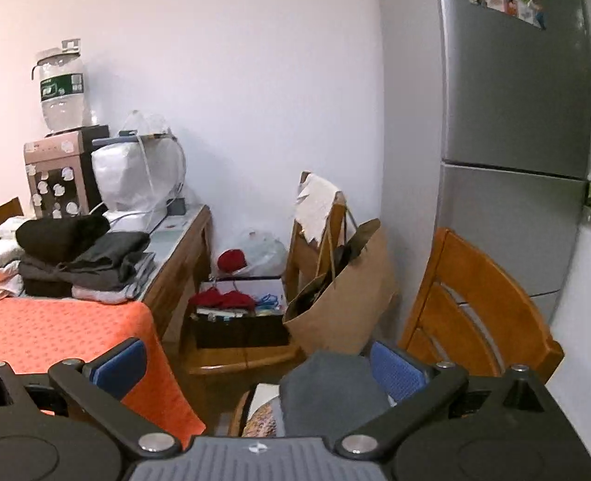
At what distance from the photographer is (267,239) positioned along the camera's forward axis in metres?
1.31

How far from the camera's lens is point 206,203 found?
1.29m

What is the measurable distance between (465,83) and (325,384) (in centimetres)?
75.8

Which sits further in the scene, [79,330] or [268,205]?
[268,205]

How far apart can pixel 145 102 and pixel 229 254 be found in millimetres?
658

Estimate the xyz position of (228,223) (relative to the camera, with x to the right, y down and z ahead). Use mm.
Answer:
(-256, -66, 1320)

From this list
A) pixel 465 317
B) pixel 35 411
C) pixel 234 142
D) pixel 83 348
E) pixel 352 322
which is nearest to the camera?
pixel 35 411

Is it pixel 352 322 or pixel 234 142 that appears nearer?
pixel 352 322

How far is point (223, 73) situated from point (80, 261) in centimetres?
85.1

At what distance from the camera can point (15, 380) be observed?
6.1 centimetres

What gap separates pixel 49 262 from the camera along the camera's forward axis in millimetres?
618

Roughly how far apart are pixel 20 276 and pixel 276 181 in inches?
36.15

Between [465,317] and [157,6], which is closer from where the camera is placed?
[465,317]

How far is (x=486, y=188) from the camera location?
2.560ft

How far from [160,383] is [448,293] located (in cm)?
65.2

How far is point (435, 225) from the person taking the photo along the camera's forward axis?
818 mm

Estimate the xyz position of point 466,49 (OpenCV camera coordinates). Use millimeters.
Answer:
(416, -454, 660)

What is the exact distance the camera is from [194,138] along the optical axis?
1.20 metres

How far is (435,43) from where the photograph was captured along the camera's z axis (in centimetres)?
70.9

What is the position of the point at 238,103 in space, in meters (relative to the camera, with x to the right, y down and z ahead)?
(-0.196, -0.496, 1.173)

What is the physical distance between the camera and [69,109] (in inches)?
39.30

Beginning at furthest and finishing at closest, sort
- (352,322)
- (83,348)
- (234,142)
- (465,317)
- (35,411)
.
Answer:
(234,142), (352,322), (465,317), (83,348), (35,411)

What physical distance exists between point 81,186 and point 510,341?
123.7 centimetres
